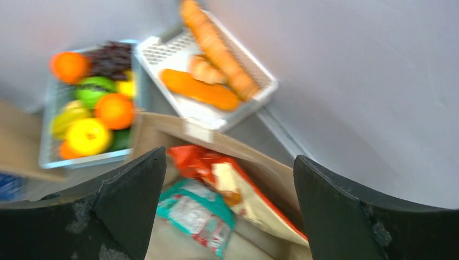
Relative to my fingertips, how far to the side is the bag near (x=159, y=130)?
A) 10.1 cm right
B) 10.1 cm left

B) 10.1 cm left

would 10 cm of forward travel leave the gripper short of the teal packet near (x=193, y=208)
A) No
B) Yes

A) No

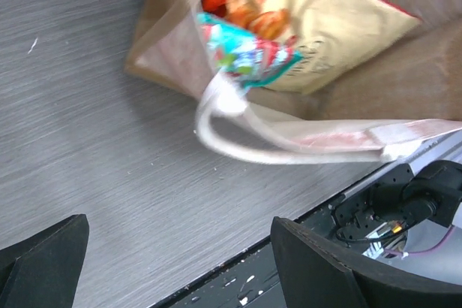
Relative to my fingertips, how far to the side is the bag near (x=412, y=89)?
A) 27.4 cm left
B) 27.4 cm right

B) 27.4 cm right

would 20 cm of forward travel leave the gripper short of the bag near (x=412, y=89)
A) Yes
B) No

A) Yes

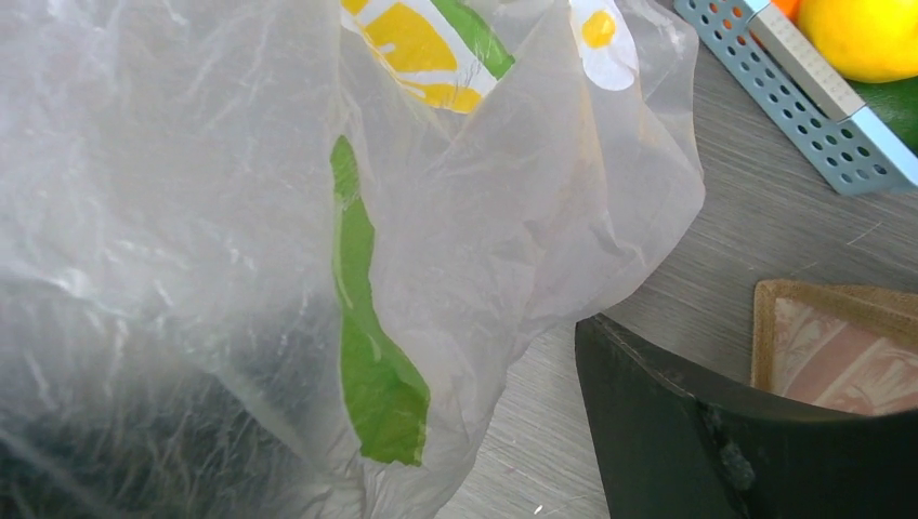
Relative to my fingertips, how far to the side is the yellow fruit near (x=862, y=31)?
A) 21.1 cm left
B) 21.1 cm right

B) 21.1 cm right

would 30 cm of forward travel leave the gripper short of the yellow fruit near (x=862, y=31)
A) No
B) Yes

A) No

